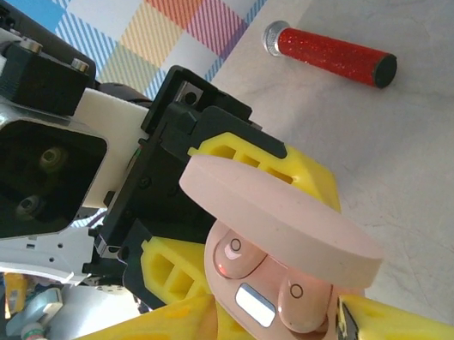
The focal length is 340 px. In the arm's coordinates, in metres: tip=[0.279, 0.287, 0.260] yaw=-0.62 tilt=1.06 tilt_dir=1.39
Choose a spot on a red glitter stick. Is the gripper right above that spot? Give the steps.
Red glitter stick: pixel (330, 53)
Going straight down, the gripper lands at: (294, 314)
Offset right in the image ≈ -0.066 m (as if seen from straight overhead; perspective puts the point's pixel right of the landing spot)
Offset up in the image ≈ 0.316 m
Image right, in the arm's axes = (cos(yaw), sin(yaw)) = (cos(-0.62), sin(-0.62)) = (0.814, -0.581)
Image up, in the arm's axes = (-sin(yaw), cos(yaw)) = (0.581, 0.814)
Move = offset right · image right + offset up · image up = -0.066 · (0.814, -0.581) + 0.316 · (0.581, 0.814) = (0.130, 0.296) m
New position = tip + move = (0.279, 0.287) + (0.130, 0.296) = (0.409, 0.583) m
Distance to move = √(0.130² + 0.296²) = 0.323 m
Lined up (within 0.02 m)? 0.323 ≥ 0.02, so no
